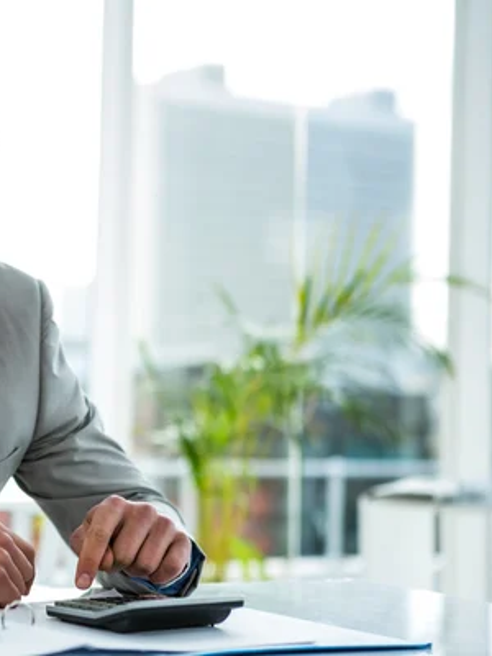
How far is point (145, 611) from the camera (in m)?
1.894
